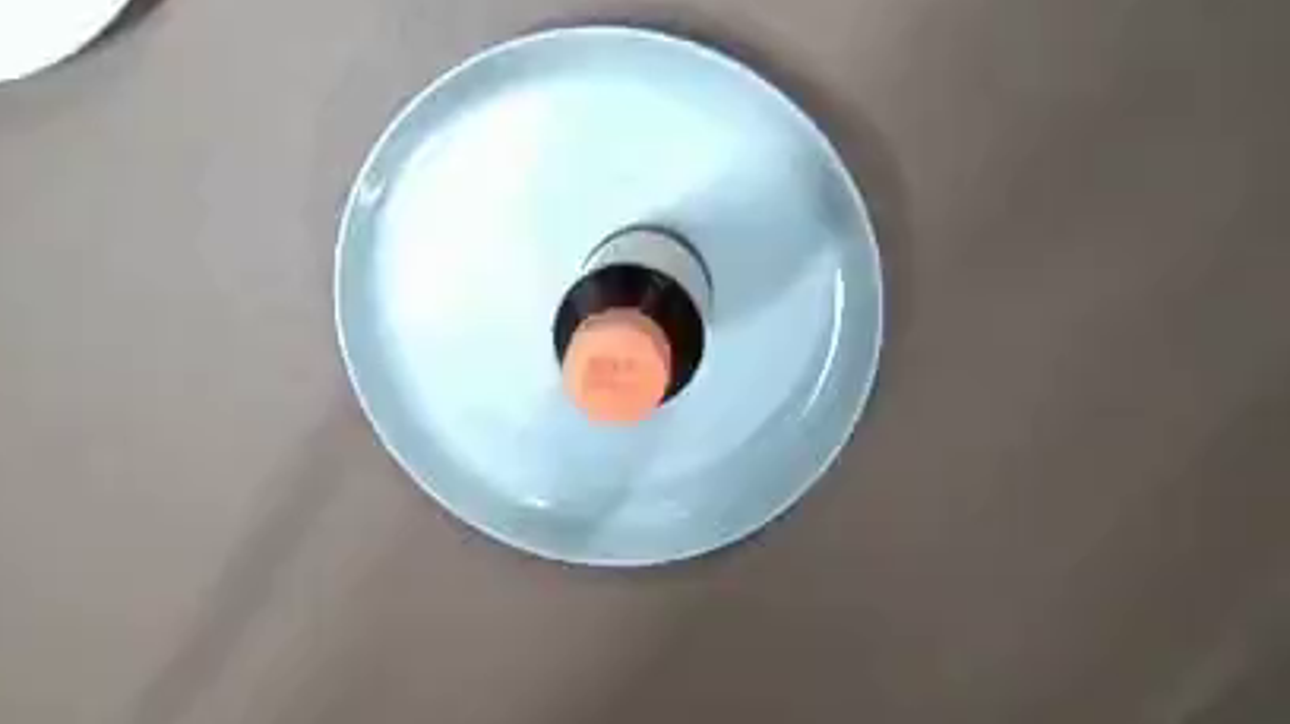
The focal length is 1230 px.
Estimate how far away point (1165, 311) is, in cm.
41.1
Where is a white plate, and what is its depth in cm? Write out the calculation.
Location: (564, 137)
Endpoints: (336, 297), (880, 297)
Size in pixels = 880 - 336 = 544 px
Physical size ≈ 18.5 cm
Distance = focal length · physical size / size in pixels = 1230 · 18.5 / 544 = 41.8 cm
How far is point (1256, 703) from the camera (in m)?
0.464
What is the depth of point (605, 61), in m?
0.388
